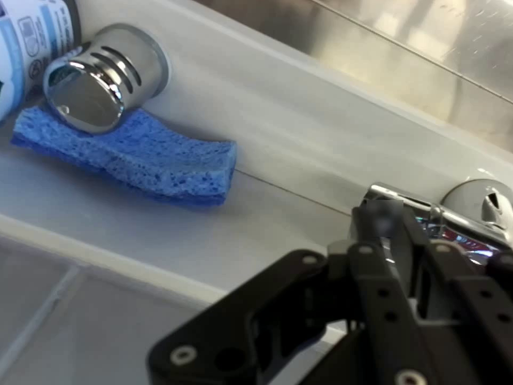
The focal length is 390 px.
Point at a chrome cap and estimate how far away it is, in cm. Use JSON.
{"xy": [107, 77], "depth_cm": 19.9}
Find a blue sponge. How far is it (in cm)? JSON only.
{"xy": [141, 160], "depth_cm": 22.0}
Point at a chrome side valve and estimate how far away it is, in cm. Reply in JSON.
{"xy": [467, 226], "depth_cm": 22.4}
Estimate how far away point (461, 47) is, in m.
0.387
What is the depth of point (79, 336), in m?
0.185
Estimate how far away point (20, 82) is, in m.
0.195
